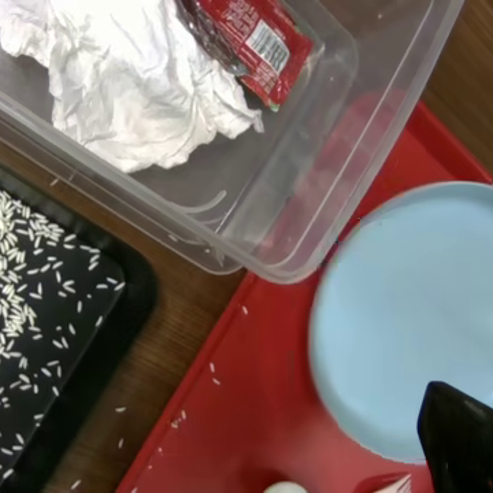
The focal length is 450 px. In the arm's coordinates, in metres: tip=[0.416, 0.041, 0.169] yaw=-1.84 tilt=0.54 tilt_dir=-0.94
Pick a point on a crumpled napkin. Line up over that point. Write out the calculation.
Crumpled napkin: pixel (123, 82)
Going straight down, the gripper lands at: (100, 292)
Offset right in the image ≈ 0.010 m
Offset up in the image ≈ 0.117 m
Image right, in the arm's axes = (cos(yaw), sin(yaw)) = (cos(-1.84), sin(-1.84)) = (-0.266, -0.964)
Image up, in the arm's axes = (-sin(yaw), cos(yaw)) = (0.964, -0.266)
Move = offset right × image right + offset up × image up = 0.010 × (-0.266, -0.964) + 0.117 × (0.964, -0.266) = (0.110, -0.041) m
New position = tip + move = (0.416, 0.041) + (0.110, -0.041) = (0.526, 0.000) m
Length of the move = √(0.110² + (-0.041)²) = 0.117 m
Lined up before the move (within 0.02 m)? 0.117 ≥ 0.02, so no
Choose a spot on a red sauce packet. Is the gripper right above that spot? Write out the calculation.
Red sauce packet: pixel (247, 33)
Going straight down, the gripper lands at: (100, 292)
Offset right in the image ≈ 0.082 m
Offset up in the image ≈ 0.154 m
Image right, in the arm's axes = (cos(yaw), sin(yaw)) = (cos(-1.84), sin(-1.84)) = (-0.266, -0.964)
Image up, in the arm's axes = (-sin(yaw), cos(yaw)) = (0.964, -0.266)
Move = offset right × image right + offset up × image up = 0.082 × (-0.266, -0.964) + 0.154 × (0.964, -0.266) = (0.127, -0.120) m
New position = tip + move = (0.416, 0.041) + (0.127, -0.120) = (0.543, -0.079) m
Length of the move = √(0.127² + (-0.120)²) = 0.175 m
Lined up (within 0.02 m)? 0.175 ≥ 0.02, so no
